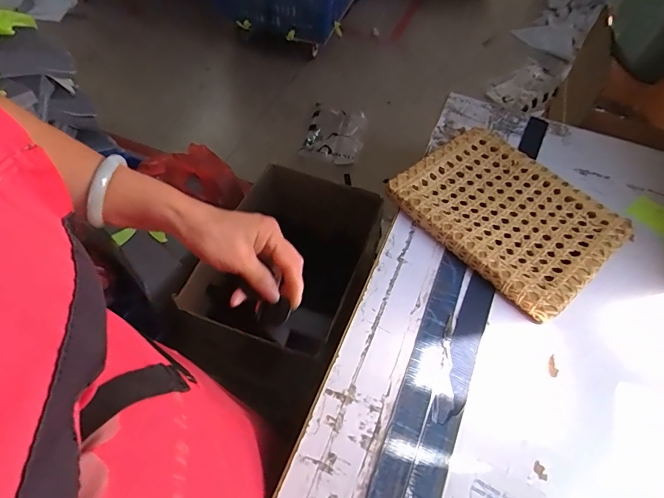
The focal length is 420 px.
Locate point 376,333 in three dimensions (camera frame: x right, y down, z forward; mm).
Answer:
(60, 113, 567)

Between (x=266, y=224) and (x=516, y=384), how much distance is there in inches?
14.81

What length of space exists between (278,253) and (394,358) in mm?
234

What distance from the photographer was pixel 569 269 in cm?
61.6

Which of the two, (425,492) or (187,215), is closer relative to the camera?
(187,215)

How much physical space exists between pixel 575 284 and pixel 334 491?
0.422 m

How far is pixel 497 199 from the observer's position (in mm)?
697

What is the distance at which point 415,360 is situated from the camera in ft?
1.791

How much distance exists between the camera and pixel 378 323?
0.575 m

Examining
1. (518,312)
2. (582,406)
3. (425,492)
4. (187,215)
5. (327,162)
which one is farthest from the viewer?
(327,162)

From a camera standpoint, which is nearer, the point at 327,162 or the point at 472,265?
the point at 472,265

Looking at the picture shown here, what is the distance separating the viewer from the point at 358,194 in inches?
46.58

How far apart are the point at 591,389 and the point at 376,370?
0.900ft

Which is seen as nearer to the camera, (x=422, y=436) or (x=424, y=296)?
(x=422, y=436)

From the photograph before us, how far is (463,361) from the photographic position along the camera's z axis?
0.549 meters

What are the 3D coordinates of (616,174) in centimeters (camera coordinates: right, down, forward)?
(53.1, -14.0, 79.1)

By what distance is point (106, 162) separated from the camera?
1.263ft

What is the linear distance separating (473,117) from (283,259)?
61.6 centimetres

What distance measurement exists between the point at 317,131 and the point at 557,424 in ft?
4.964

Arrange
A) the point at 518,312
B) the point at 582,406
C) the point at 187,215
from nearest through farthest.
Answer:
the point at 187,215
the point at 582,406
the point at 518,312

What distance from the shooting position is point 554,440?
499 mm

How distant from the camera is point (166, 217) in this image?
0.385m

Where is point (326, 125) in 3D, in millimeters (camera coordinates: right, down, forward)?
(-23, -538, 1839)
